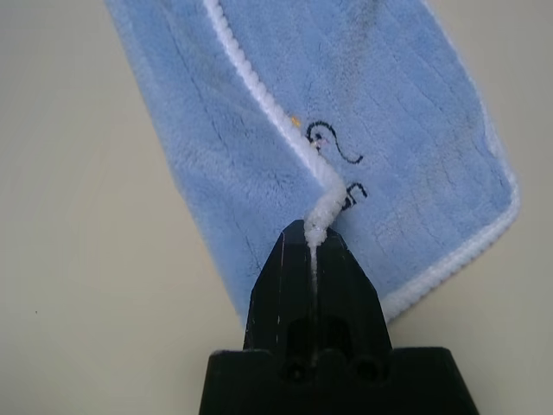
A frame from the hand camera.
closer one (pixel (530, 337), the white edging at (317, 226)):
The white edging at (317, 226)
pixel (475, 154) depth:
16.9 cm
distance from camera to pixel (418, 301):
14.6 cm
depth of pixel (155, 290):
13.3 cm
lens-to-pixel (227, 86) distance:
14.6 cm
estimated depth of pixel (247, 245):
13.1 cm
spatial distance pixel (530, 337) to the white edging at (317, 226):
11.6 cm
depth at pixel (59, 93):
14.5 cm
